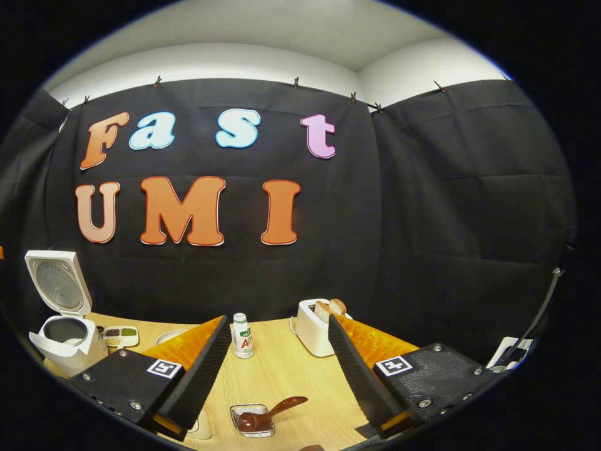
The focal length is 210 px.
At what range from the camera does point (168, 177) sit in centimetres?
67.1

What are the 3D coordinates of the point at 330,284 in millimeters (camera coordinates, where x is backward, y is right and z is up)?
(-1003, 161, -347)

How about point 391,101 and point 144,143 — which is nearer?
point 144,143

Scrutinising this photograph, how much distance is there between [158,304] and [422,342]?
1290mm

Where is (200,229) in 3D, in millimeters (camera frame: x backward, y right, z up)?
(-744, -402, -17)

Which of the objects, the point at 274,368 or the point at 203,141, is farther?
the point at 203,141

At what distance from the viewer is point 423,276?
0.79 m

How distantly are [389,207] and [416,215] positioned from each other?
179 millimetres

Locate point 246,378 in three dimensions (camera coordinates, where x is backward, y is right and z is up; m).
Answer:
(-0.375, -0.129, -0.466)

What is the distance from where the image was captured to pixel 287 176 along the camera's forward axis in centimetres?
87.2

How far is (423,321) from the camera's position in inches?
28.82

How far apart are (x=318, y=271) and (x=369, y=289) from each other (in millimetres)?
386

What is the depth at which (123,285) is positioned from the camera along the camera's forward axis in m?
0.61

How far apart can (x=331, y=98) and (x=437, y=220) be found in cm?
92.8

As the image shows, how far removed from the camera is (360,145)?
101.5 centimetres

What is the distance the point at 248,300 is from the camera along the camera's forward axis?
84.7 cm

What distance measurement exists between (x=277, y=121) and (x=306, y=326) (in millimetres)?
967

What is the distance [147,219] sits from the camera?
2.120 ft

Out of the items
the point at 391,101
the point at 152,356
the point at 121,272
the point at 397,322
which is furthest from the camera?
the point at 391,101

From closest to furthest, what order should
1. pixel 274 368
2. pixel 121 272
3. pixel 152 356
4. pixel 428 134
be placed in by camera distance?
pixel 152 356, pixel 274 368, pixel 121 272, pixel 428 134

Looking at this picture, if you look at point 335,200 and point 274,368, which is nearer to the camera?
point 274,368

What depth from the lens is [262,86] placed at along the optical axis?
2.578 feet

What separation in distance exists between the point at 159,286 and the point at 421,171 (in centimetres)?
136.1
